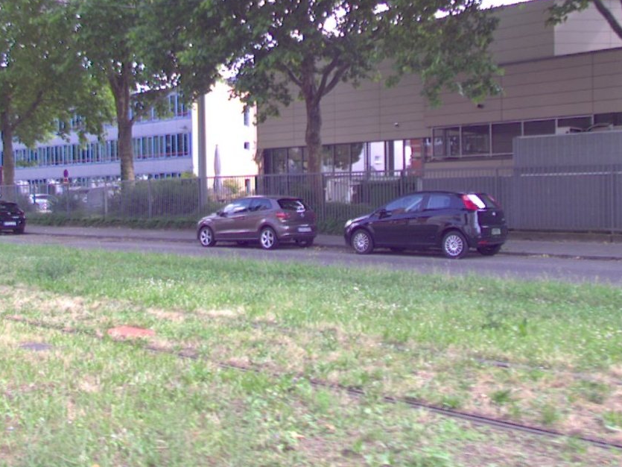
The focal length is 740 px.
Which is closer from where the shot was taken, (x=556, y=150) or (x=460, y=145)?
(x=556, y=150)

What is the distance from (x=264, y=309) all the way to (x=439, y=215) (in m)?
8.58

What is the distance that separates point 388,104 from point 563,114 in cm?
1039

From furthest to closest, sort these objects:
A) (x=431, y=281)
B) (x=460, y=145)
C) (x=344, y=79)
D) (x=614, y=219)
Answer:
(x=344, y=79) → (x=460, y=145) → (x=614, y=219) → (x=431, y=281)

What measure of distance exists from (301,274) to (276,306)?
369 cm

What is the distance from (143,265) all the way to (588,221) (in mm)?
11261

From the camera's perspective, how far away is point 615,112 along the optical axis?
841 inches

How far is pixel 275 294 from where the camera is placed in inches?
392

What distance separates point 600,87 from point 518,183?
415cm

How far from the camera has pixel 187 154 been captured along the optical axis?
60.8 meters

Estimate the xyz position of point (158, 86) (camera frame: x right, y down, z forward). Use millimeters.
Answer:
(-6598, -6152, 31614)

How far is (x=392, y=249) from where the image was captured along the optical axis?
18108 millimetres

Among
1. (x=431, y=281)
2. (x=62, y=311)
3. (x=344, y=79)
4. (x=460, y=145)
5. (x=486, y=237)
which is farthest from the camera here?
(x=344, y=79)

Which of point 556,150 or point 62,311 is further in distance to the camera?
point 556,150

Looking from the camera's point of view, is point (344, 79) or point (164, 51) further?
point (344, 79)

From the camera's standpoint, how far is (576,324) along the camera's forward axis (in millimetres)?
7478

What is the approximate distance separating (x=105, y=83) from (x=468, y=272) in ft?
87.8

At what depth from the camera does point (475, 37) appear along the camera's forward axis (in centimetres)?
1752

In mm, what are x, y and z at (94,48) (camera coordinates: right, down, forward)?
(-9832, -8152, 33000)

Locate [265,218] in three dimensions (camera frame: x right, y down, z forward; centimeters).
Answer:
(-123, -41, 2000)

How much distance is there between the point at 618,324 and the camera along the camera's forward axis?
7.64 meters

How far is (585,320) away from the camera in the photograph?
8.04 metres

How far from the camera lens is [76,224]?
33413 millimetres
